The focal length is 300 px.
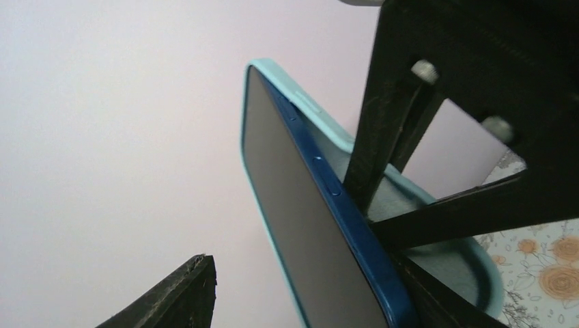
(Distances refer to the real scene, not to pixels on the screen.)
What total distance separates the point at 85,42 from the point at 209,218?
0.238 meters

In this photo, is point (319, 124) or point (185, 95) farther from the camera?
point (185, 95)

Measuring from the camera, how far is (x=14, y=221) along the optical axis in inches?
12.14

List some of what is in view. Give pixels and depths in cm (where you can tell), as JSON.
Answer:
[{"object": "light blue case", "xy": [450, 270], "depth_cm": 8.9}, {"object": "dark screen", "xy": [301, 226]}]

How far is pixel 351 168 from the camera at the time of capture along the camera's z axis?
3.90 inches

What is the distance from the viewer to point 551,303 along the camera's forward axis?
301mm

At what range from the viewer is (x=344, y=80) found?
40.3 centimetres

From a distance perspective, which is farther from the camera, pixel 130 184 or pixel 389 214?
pixel 130 184

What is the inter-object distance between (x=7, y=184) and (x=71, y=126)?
0.280ft

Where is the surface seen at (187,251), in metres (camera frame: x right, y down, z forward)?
(-0.126, 0.108, 0.361)

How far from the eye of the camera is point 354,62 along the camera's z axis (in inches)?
15.96

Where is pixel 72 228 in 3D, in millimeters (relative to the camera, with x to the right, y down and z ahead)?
(-241, 72, 322)

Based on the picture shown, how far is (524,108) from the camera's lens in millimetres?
55

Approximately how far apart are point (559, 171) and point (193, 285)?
84mm

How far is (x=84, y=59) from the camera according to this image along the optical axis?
317mm

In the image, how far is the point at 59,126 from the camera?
1.028 ft

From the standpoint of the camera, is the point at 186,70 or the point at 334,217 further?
the point at 186,70

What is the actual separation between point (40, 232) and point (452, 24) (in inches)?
16.07
